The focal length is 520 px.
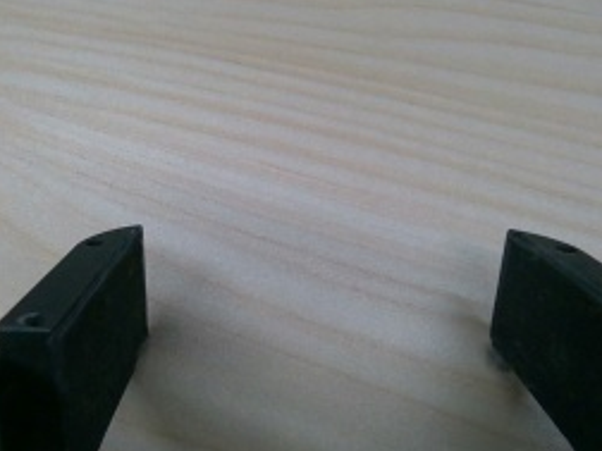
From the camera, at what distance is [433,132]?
0.436 ft

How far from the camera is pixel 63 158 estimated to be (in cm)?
12.3

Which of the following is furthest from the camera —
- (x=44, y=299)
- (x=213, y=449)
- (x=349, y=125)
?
(x=349, y=125)

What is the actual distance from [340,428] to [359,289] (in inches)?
1.10

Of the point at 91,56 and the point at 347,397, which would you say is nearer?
the point at 347,397

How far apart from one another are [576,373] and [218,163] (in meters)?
0.085

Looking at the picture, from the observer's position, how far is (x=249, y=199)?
12.0 centimetres

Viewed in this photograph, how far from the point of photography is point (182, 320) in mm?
104

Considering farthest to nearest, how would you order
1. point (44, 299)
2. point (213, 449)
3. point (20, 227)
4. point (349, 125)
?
point (349, 125) > point (20, 227) > point (213, 449) > point (44, 299)

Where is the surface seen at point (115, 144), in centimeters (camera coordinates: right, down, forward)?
(-4.6, -2.0, 12.6)

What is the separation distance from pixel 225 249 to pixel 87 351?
4.9cm

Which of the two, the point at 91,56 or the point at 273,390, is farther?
the point at 91,56

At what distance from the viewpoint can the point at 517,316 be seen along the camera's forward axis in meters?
0.085

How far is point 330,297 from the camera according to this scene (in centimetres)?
10.9

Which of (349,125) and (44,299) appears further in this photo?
(349,125)

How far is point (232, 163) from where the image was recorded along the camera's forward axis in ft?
0.409

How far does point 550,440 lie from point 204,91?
0.361 ft

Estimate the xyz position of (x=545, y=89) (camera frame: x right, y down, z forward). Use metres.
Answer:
(0.065, -0.037, 0.143)

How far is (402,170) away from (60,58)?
0.098 meters

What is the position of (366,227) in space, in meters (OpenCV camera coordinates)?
(0.015, 0.001, 0.118)

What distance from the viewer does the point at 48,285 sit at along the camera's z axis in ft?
0.224

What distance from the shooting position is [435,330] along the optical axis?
10.6 cm

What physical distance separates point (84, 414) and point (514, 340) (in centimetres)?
7.0
